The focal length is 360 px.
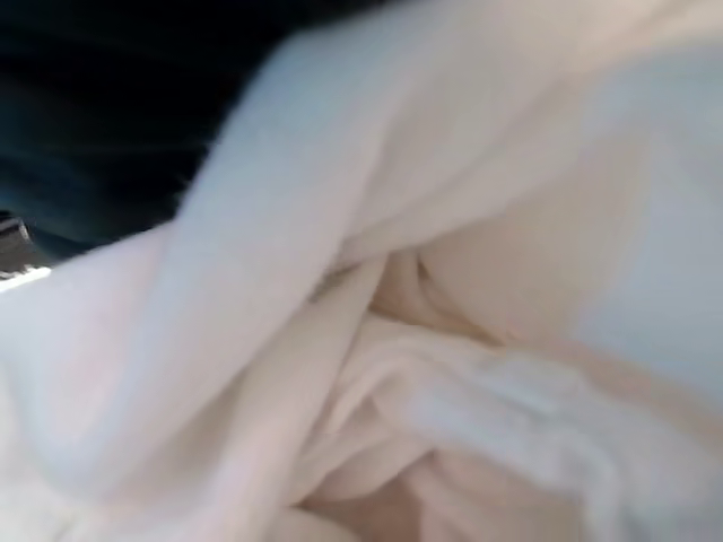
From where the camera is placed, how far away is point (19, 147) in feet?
0.19

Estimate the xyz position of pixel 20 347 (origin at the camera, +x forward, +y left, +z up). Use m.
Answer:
(0.058, 0.054, -0.010)

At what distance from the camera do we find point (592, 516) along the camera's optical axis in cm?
6.7

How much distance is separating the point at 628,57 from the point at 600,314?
0.05 metres

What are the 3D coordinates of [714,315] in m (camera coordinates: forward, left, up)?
(0.064, -0.068, -0.005)

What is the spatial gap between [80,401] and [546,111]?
3.57 inches

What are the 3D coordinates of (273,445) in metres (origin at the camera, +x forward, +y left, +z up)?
(0.060, 0.012, -0.027)

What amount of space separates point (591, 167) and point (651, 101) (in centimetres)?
1.4

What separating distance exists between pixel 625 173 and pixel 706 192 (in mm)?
14

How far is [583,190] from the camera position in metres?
0.07

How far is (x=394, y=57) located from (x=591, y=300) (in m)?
0.06

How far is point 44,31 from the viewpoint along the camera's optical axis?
4.7cm

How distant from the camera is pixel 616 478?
6.5 cm

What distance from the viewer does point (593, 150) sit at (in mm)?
66

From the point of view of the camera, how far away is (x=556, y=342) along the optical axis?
0.248 ft

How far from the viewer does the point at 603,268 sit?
71mm

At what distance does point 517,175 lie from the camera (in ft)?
0.21
